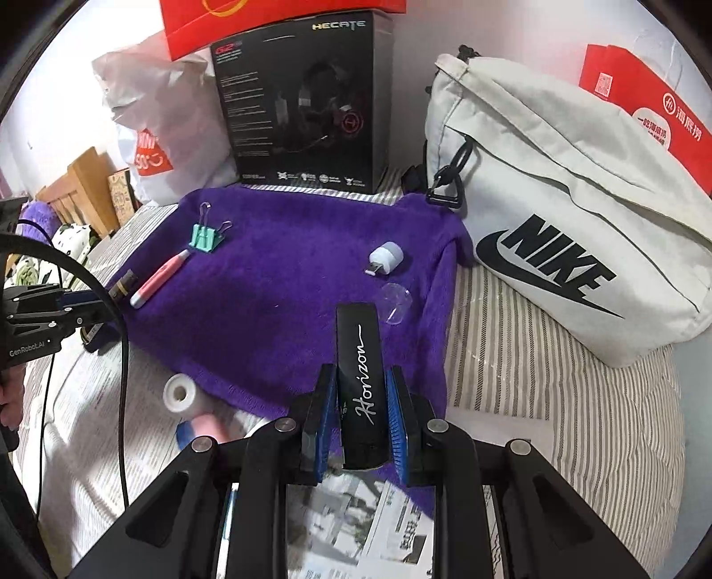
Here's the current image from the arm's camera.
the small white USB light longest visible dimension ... 3.6 cm
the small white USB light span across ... 2.4 cm
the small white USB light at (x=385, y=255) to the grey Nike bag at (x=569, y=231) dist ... 15.1 cm
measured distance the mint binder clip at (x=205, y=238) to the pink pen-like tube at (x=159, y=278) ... 6.8 cm
